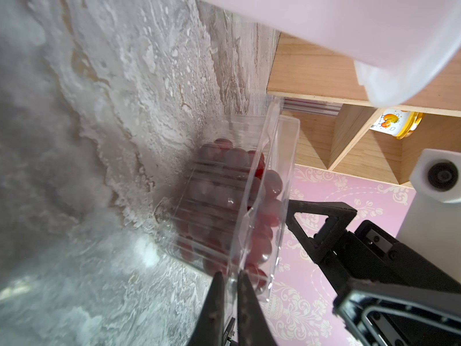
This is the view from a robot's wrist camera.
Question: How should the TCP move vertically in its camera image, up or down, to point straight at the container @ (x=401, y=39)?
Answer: Up

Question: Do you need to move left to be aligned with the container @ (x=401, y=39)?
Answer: No

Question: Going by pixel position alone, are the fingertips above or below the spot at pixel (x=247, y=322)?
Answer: Above

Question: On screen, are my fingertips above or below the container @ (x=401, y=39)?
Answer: Below

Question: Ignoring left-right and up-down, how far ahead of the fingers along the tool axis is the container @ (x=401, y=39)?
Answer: ~0.6 cm

